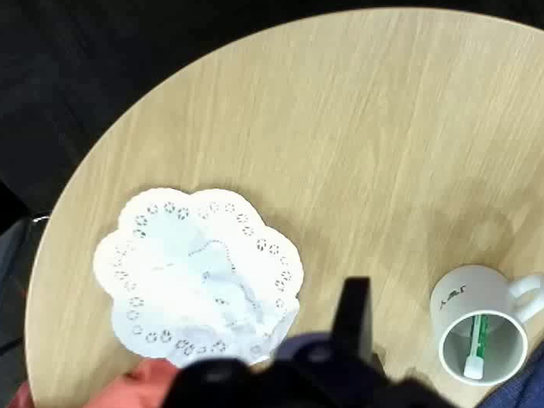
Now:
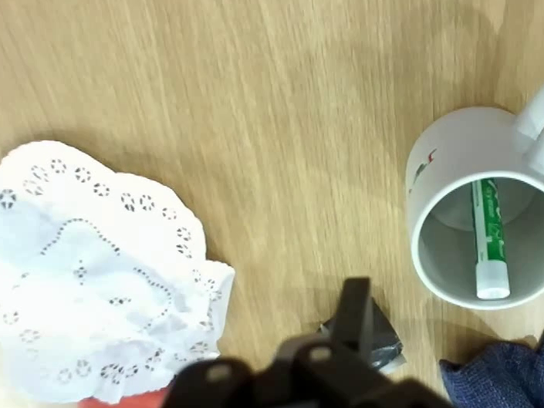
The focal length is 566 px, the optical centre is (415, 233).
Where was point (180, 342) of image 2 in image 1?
[248, 342]
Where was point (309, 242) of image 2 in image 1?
hidden
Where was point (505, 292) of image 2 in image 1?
[479, 376]
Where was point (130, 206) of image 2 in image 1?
[260, 247]
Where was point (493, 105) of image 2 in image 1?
[497, 269]
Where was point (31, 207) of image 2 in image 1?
[195, 224]
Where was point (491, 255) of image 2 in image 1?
[477, 354]
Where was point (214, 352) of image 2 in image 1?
[267, 355]
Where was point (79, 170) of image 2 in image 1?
[241, 215]
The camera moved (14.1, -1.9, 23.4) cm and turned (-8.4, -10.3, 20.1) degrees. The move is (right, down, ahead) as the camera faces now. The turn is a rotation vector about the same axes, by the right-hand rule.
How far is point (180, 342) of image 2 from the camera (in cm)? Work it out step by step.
Same point in image 1: (248, 342)
Lens distortion: small
With the camera's turn undone = (248, 342) rotated by (8.4, 10.3, -20.1) degrees = (385, 288)
Disparity in x = 385 − 180 = 205 px
Pixels from centre = 385 − 415 = -30 px
Depth = (focal length × move right − pixels from centre × move ahead) / disparity = (566 × 14.1 − (-30) × 23.4) / 205 = (7980.6 − (-702)) / 205 = 8682.6 / 205 = 42.4 cm
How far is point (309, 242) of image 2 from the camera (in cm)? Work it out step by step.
Same point in image 1: hidden, so can't triangulate
Depth ≈ 41.2 cm
